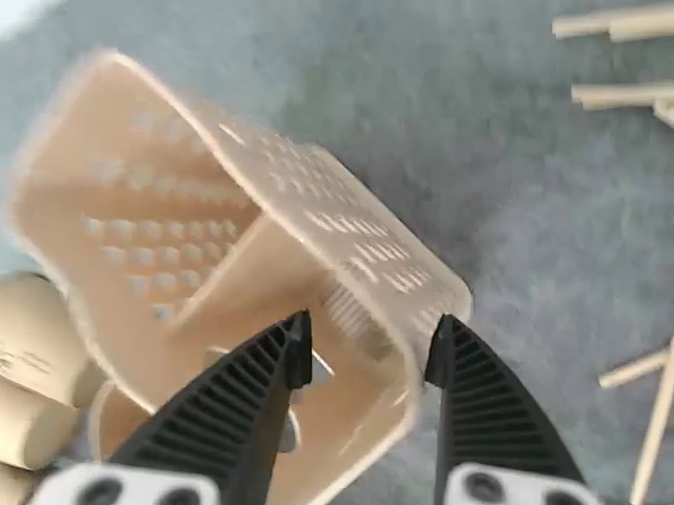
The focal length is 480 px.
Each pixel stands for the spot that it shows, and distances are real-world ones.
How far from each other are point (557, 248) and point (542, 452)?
194 mm

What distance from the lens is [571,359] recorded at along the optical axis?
0.831 ft

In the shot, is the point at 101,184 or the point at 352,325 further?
the point at 352,325

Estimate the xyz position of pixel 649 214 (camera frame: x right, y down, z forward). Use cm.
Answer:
(15.7, -1.7, 23.8)

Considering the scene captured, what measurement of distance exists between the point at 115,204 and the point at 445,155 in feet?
0.578

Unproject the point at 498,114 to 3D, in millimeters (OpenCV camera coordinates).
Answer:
(91, -73, 263)

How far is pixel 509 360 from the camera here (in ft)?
0.870

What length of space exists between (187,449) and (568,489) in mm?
62

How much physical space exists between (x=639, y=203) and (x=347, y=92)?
0.173 metres

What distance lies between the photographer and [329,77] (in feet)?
0.992

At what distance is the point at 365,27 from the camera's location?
292 millimetres

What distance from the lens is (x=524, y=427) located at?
8.9 centimetres

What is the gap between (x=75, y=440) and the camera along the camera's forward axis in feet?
1.203

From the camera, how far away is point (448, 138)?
27.4cm

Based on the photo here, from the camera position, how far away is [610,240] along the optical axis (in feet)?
0.803

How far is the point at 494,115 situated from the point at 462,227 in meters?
0.064

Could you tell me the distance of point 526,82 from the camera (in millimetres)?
258

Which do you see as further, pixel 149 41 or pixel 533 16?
pixel 149 41

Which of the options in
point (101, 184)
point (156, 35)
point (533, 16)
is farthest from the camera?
point (156, 35)

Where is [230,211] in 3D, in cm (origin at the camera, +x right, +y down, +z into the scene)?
(-5.8, -2.0, 27.1)

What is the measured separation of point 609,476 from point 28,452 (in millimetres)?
361

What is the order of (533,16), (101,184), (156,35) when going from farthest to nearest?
(156,35) > (533,16) > (101,184)
